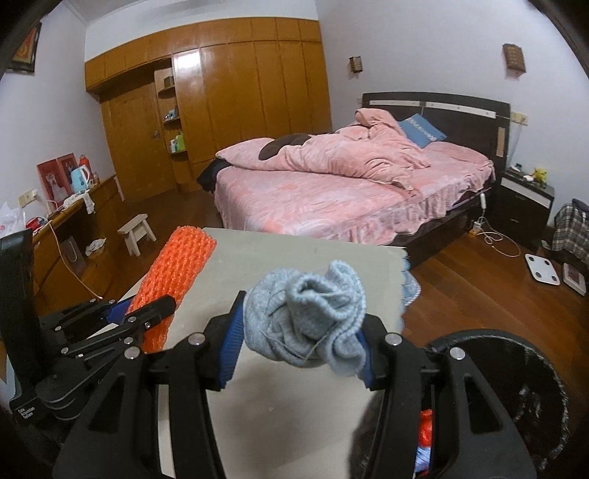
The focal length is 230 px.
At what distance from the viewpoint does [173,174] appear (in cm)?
308.0

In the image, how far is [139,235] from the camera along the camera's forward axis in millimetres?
1622

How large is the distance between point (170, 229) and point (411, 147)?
7.089 feet

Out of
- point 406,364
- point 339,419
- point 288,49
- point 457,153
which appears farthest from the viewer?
point 288,49

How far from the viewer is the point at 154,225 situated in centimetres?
213.9

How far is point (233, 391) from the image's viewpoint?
245 millimetres

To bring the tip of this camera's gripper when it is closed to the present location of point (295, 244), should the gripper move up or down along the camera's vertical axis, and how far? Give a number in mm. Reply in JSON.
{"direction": "up", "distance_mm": 31}

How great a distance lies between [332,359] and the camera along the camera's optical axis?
0.269ft

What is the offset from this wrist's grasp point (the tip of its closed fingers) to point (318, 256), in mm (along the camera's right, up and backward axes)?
(49, 6, -351)

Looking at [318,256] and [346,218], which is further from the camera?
[346,218]

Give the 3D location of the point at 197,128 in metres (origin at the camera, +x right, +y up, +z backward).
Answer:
(-1.311, 1.518, -2.535)

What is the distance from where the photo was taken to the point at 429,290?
0.95 metres

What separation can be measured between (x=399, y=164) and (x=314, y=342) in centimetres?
111.6

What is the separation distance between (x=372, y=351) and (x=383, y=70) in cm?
302.6

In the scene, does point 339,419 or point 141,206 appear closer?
point 339,419

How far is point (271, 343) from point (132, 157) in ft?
12.65

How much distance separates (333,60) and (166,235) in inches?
131.31

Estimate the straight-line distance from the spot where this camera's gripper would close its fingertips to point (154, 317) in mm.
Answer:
110

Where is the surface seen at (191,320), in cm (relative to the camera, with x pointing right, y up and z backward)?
(-18.7, -14.1, -36.1)

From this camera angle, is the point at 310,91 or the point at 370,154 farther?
the point at 310,91

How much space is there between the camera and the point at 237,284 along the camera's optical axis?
0.43 meters

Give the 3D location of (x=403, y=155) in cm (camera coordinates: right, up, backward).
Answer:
(56.9, 45.3, -102.8)

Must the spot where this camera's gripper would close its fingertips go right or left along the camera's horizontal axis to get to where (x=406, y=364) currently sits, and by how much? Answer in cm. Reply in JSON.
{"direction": "right", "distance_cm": 3.6}

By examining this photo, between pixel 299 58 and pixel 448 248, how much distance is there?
3.27 meters

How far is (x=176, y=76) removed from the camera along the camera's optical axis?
6.723 ft

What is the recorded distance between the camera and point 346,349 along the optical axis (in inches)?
3.18

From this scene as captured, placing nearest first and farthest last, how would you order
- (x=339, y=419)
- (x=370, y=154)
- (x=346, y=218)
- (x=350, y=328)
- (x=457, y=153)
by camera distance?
(x=350, y=328) → (x=339, y=419) → (x=346, y=218) → (x=370, y=154) → (x=457, y=153)
